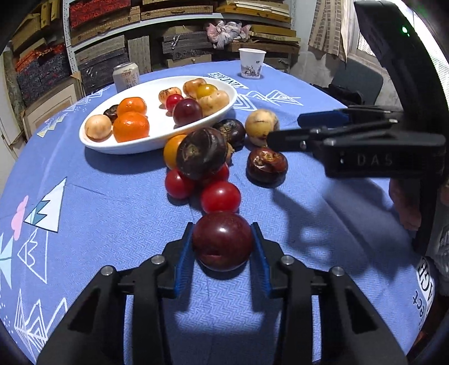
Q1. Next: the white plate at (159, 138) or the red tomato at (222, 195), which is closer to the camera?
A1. The red tomato is closest.

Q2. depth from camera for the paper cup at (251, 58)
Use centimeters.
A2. I'd say 35 centimeters.

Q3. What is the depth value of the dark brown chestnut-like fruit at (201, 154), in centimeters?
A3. Estimated at 12 centimeters.

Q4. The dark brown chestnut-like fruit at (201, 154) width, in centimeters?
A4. 4 centimeters or so.

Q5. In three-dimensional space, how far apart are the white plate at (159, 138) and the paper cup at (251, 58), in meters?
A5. It comes to 0.37 meters.

